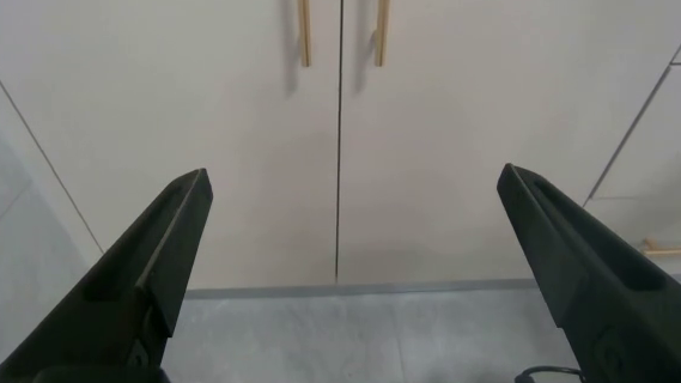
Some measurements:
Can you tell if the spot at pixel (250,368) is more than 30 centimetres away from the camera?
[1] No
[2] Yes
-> 2
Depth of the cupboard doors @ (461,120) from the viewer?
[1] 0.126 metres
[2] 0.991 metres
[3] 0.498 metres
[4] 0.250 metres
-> 3
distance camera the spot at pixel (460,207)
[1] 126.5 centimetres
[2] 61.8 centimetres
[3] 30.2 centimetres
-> 2
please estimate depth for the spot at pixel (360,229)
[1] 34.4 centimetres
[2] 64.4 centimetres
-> 2
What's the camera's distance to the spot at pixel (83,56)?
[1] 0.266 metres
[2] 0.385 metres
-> 2
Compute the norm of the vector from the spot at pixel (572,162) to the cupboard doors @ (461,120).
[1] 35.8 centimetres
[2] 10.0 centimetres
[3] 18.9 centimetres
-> 3
